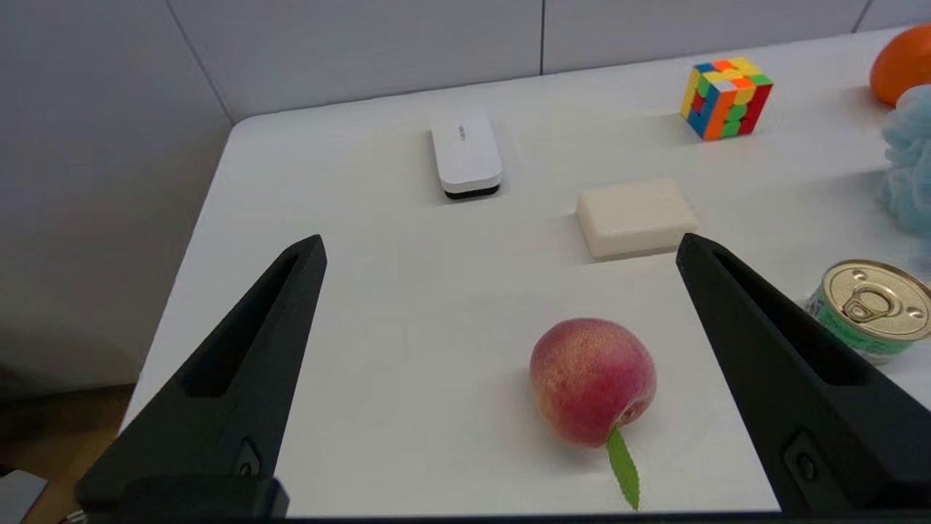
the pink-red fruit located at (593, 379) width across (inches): 2.8
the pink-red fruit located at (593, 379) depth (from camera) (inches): 10.0
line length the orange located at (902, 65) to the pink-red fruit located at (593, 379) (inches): 19.1
